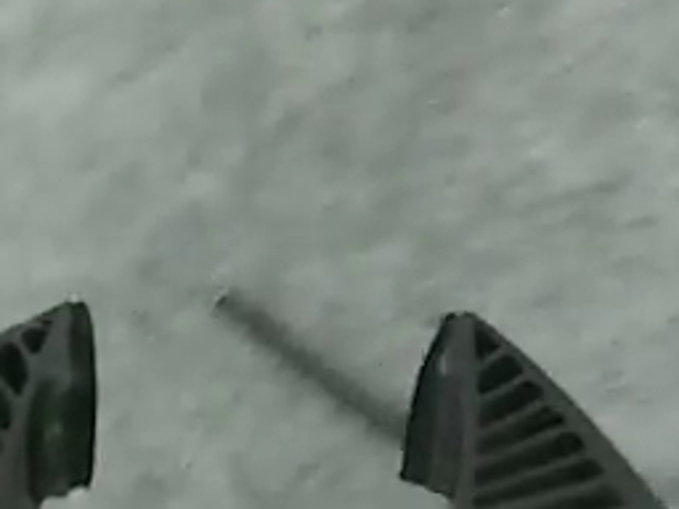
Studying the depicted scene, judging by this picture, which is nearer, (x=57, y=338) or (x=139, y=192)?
(x=57, y=338)

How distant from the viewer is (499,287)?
0.826 ft

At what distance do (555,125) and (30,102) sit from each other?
0.110 m

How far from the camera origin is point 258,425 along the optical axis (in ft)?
0.811

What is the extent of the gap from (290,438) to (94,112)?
79 mm

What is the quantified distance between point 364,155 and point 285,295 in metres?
0.034

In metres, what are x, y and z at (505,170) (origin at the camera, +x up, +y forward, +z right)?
(0.017, 0.253, 0.034)

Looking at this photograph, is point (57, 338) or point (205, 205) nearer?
point (57, 338)

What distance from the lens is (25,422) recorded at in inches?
4.37

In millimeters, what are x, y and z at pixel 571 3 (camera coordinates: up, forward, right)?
(53, 254, 48)

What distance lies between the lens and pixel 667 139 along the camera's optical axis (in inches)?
10.04

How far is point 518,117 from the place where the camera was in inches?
9.96

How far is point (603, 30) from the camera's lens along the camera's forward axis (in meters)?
0.255

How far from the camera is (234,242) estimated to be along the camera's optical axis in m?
0.248

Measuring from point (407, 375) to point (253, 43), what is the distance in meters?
0.076

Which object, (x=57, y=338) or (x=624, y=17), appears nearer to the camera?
(x=57, y=338)

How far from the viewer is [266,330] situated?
0.248 metres

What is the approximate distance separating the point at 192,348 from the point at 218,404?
12 mm

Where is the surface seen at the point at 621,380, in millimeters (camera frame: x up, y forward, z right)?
(-25, 253, 56)

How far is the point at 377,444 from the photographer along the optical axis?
24.9cm

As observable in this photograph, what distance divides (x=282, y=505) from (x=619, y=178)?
0.096m
